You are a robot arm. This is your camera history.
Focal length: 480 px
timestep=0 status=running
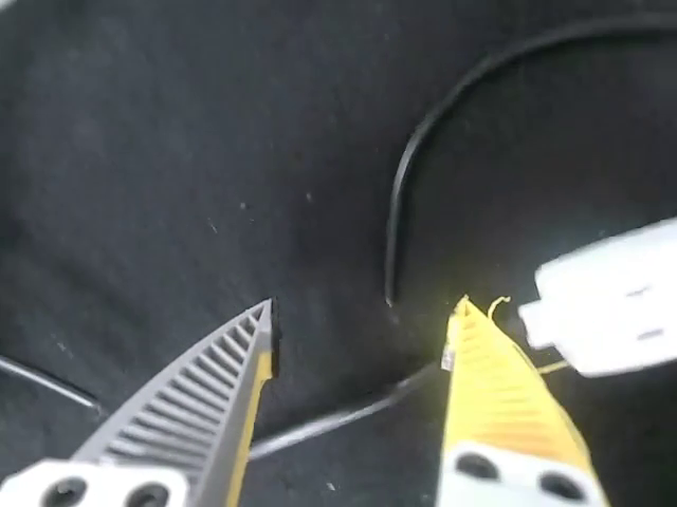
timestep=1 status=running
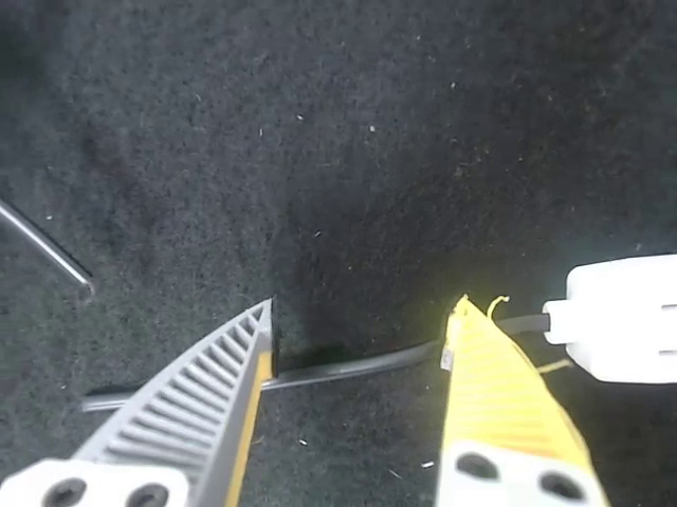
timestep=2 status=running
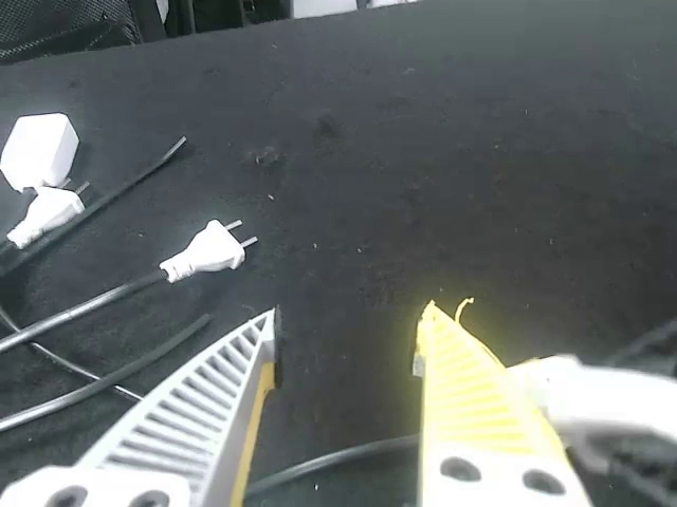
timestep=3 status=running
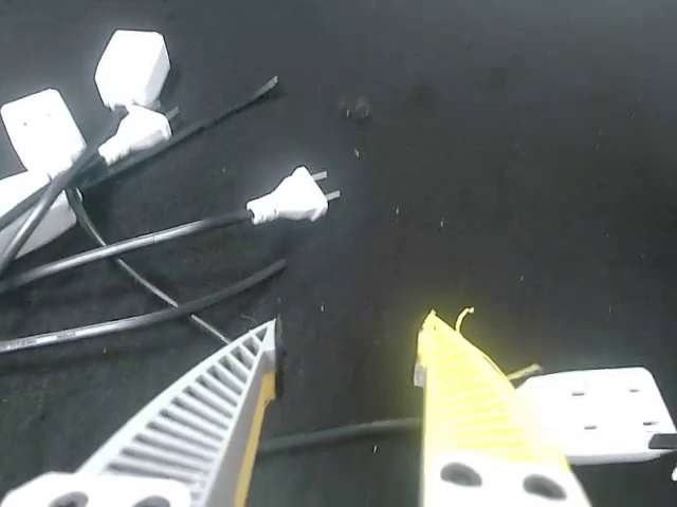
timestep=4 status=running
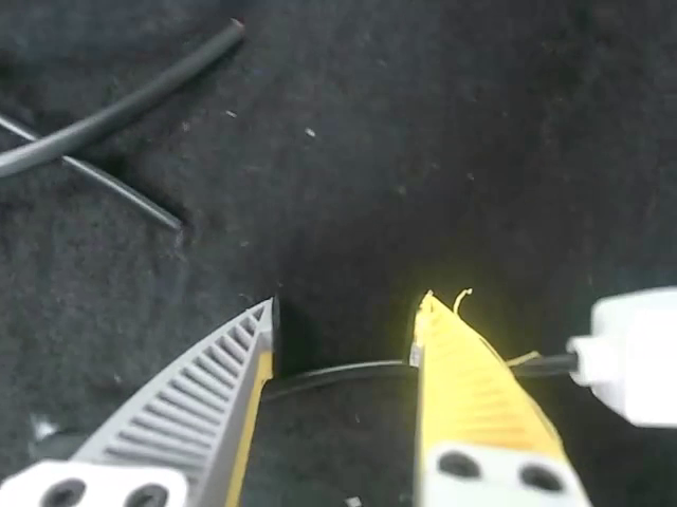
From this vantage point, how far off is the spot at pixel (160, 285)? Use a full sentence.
The z-distance from the camera to the spot at pixel (160, 285) is 12.2 centimeters.
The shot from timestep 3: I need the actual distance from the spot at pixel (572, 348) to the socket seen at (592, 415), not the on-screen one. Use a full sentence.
The real-world distance between the spot at pixel (572, 348) and the socket seen at (592, 415) is approximately 4.4 centimeters.
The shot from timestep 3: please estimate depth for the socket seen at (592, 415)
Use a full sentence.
The range from the camera to the socket seen at (592, 415) is 17.1 centimeters.
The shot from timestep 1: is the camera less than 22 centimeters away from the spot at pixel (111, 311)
Yes.
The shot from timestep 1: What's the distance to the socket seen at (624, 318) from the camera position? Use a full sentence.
From the lens, the socket seen at (624, 318) is about 12.2 centimeters away.
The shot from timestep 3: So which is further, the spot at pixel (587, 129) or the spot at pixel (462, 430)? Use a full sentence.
Measured from the camera, the farther of the spot at pixel (587, 129) and the spot at pixel (462, 430) is the spot at pixel (587, 129).
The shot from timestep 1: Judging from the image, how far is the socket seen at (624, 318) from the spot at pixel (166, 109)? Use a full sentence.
Measured in 3D, the distance from the socket seen at (624, 318) to the spot at pixel (166, 109) is 13.1 centimeters.
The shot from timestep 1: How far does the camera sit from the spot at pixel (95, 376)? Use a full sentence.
The picture puts the spot at pixel (95, 376) at a depth of 14.1 centimeters.
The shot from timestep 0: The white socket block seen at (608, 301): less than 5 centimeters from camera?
No.
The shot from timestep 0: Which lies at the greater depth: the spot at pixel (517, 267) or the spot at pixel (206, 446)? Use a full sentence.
Measured from the camera, the farther of the spot at pixel (517, 267) and the spot at pixel (206, 446) is the spot at pixel (517, 267).
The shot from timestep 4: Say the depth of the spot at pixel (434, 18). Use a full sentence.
From where the picture was taken, the spot at pixel (434, 18) is about 11.7 centimeters away.
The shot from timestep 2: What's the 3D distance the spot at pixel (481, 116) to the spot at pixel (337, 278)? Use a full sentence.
Taking depth into account, the spot at pixel (481, 116) and the spot at pixel (337, 278) are 17.2 centimeters apart.
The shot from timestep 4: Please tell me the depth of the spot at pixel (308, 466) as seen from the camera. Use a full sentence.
The distance between the lens and the spot at pixel (308, 466) is 13.1 centimeters.
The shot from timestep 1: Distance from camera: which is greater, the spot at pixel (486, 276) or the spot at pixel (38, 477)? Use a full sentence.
For the spot at pixel (486, 276) versus the spot at pixel (38, 477), the deeper object is the spot at pixel (486, 276).
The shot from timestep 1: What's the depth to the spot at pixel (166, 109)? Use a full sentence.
The spot at pixel (166, 109) sits 13.1 centimeters from the camera.
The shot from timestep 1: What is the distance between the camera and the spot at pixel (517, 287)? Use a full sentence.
Seen from the camera, the spot at pixel (517, 287) lies at a depth of 13.7 centimeters.
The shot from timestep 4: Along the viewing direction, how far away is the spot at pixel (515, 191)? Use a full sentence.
The spot at pixel (515, 191) lies at roughly 12.4 centimeters from the camera.
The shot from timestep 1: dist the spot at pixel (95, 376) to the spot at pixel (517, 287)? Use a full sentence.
The distance of the spot at pixel (95, 376) from the spot at pixel (517, 287) is about 12.5 centimeters.
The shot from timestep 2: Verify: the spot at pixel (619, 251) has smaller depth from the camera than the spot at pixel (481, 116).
Yes.
